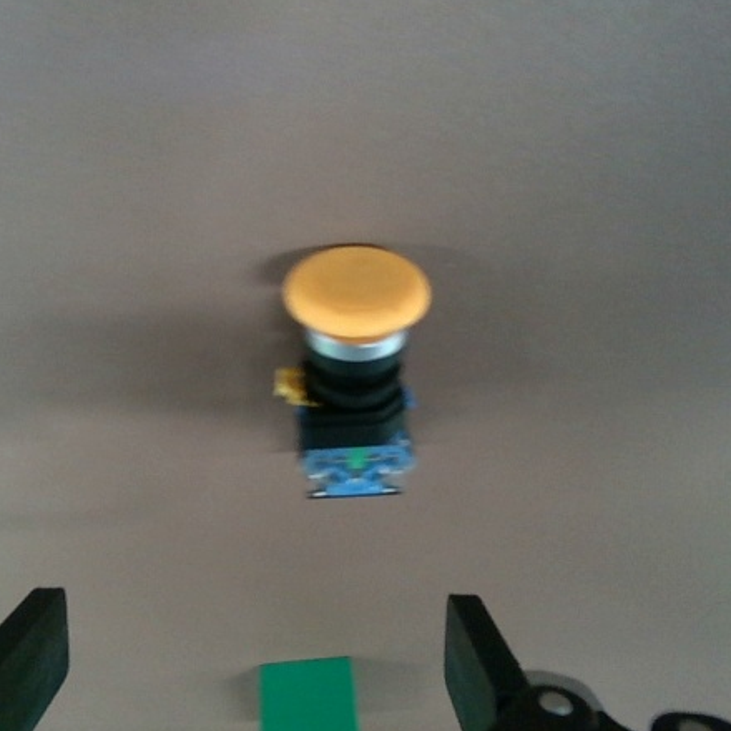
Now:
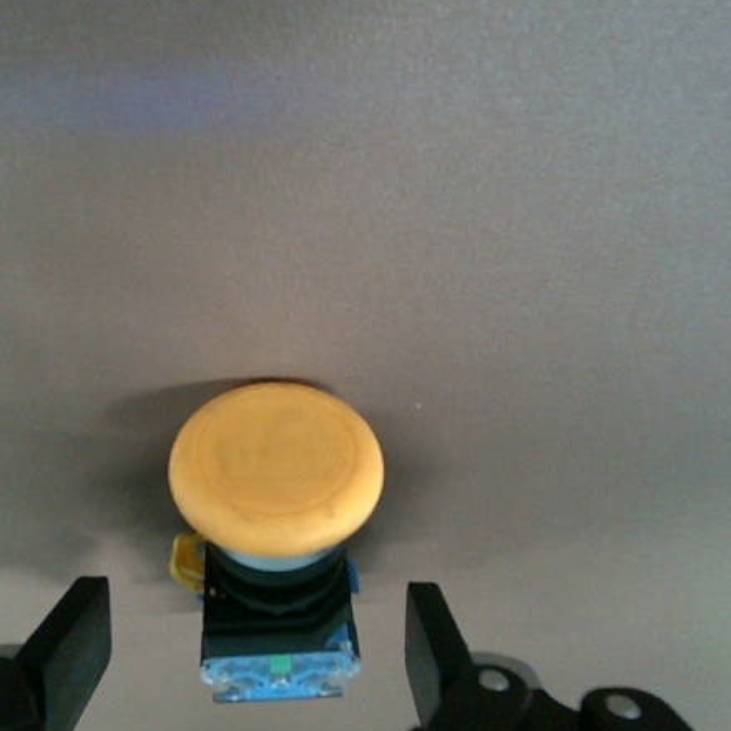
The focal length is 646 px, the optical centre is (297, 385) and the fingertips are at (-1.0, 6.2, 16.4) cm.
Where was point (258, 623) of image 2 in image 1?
[340, 417]
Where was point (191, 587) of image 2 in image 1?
[297, 401]
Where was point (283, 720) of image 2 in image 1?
[358, 523]
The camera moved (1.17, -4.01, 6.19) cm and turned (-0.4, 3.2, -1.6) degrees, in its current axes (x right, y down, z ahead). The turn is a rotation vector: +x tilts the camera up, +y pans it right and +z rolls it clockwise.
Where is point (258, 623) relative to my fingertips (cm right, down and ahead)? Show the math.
In image 1: (340, 417)
Lens distortion: small
With the camera's turn undone = (340, 417) rotated by (0.4, -3.2, 1.6) degrees = (303, 413)
Disparity in y = 413 - 623 = -210 px
Pixels from centre = 413 - 385 = 28 px
Depth = (focal length × move down - pixels from centre × move ahead) / disparity = (646 × (-4.01) - 28 × 6.19) / (-210) = (-2590.46 - 173.32) / (-210) = -2763.78 / (-210) = 13.2 cm
Right of the camera = (x - centre x) × depth / focal length = (258 - 297) × 13.2 / 646 = -0.8 cm
Down from the camera = (y - centre y) × depth / focal length = (623 - 385) × 13.2 / 646 = 4.9 cm
Offset = (right, down, depth) - fingertips = (-0.8, 4.9, 13.2) - (-1.0, 6.2, 16.4) = (0.2, -1.3, -3.2) cm
Between the fingers? maybe
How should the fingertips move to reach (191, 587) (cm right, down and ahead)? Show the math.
In image 1: (297, 401)
Lens distortion: small
With the camera's turn undone = (297, 401) rotated by (0.4, -3.2, 1.6) degrees = (261, 396)
Disparity in y = 396 - 587 = -191 px
Pixels from centre = 396 - 385 = 11 px
Depth = (focal length × move down - pixels from centre × move ahead) / disparity = (646 × (-4.01) - 11 × 6.19) / (-191) = (-2590.46 - 68.09) / (-191) = -2658.55 / (-191) = 13.9 cm
Right of the camera = (x - centre x) × depth / focal length = (191 - 297) × 13.9 / 646 = -2.3 cm
Down from the camera = (y - centre y) × depth / focal length = (587 - 385) × 13.9 / 646 = 4.3 cm
Offset = (right, down, depth) - fingertips = (-2.3, 4.3, 13.9) - (-1.0, 6.2, 16.4) = (-1.3, -1.9, -2.5) cm
Between the fingers? no
